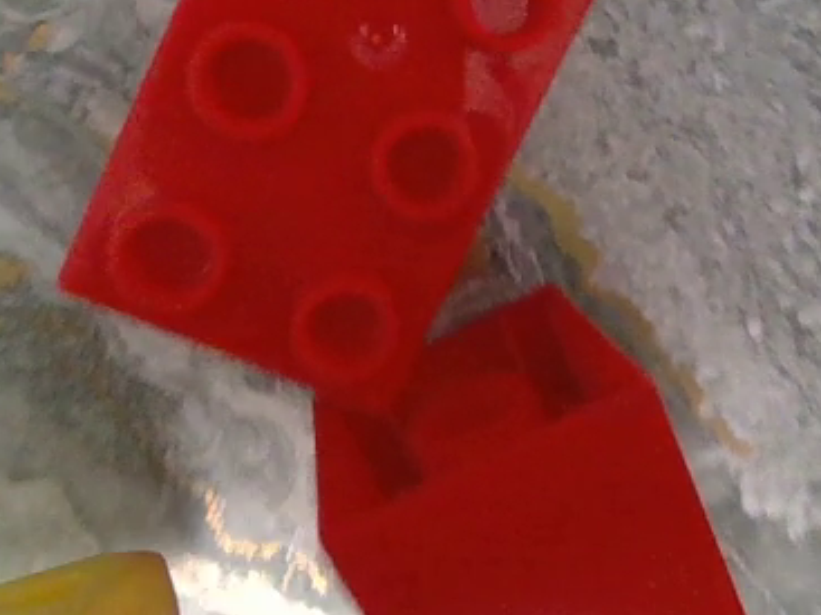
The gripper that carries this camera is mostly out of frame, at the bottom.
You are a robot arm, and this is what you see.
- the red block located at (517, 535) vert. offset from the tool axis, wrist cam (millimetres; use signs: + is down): -18
